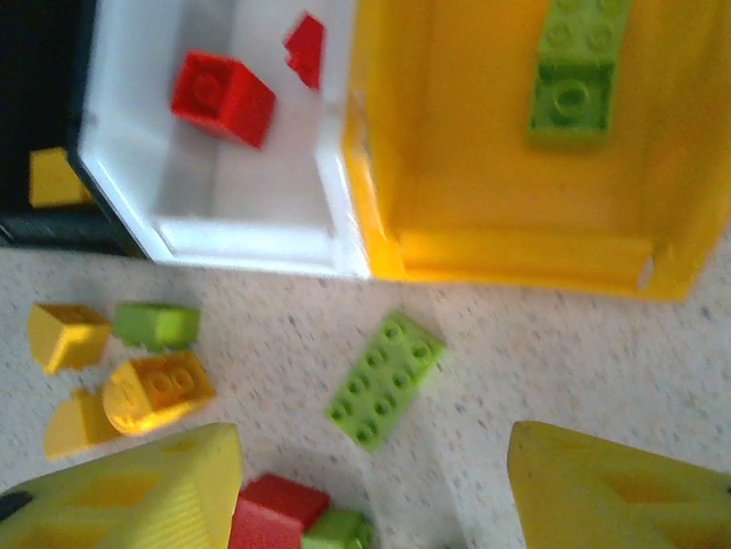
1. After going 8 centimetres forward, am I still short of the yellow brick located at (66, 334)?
yes
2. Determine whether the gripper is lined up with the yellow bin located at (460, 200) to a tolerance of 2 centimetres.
no
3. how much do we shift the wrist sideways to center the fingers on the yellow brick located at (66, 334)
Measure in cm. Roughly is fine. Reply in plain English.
Lining my fingers up with the yellow brick located at (66, 334) takes a sideways move of 17 centimetres left.
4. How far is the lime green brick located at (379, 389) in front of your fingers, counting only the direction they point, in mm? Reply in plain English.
Ignoring sideways offset, the lime green brick located at (379, 389) is ahead of the fingertips along the gripper's pointing direction by 99 millimetres.
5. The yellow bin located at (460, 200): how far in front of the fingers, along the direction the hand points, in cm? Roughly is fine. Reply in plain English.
In the pointing direction, the distance still to close between the jaws and the yellow bin located at (460, 200) is 14 centimetres.
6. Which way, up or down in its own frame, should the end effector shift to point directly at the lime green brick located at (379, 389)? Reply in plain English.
In the gripper's frame, pointing straight at the lime green brick located at (379, 389) requires the gripper to move down.
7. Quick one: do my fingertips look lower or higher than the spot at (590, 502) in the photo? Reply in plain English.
In the photo, the fingertips appear higher than the spot at (590, 502).
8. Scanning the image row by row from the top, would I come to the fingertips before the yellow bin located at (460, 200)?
No.
